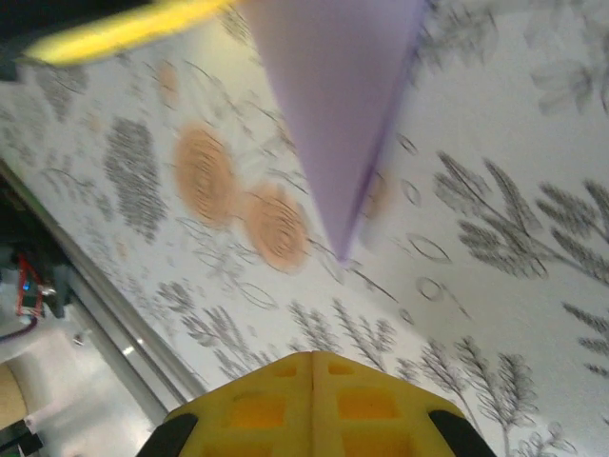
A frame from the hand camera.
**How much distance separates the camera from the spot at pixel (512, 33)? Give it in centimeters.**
~7.2 centimeters.

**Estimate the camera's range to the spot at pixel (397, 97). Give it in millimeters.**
~90 millimeters.

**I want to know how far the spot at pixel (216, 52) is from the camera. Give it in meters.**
~0.126 meters.

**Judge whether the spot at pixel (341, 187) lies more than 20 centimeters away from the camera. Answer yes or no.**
No.

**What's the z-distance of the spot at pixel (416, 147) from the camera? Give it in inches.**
~3.6 inches.

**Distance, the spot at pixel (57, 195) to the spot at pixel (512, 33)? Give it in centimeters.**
~29.5 centimeters.

